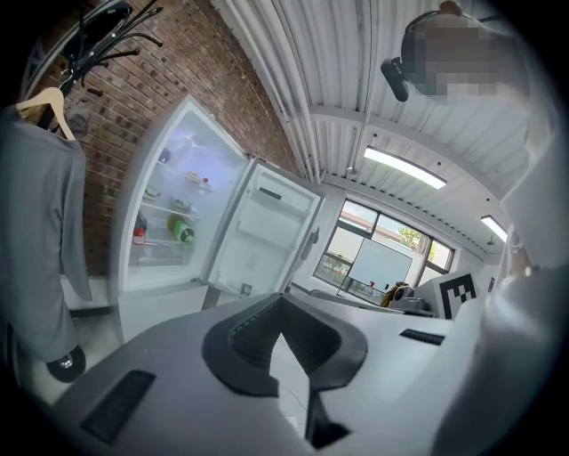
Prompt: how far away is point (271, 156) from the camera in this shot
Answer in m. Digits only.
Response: 1.80

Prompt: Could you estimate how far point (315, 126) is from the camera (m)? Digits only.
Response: 1.78

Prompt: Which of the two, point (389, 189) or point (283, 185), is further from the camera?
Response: point (389, 189)

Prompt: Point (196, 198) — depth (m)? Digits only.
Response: 0.80

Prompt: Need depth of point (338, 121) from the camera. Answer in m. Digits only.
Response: 1.37

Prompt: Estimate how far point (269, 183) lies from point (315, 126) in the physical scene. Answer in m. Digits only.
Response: 1.79

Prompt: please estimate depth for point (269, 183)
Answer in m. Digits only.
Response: 0.72

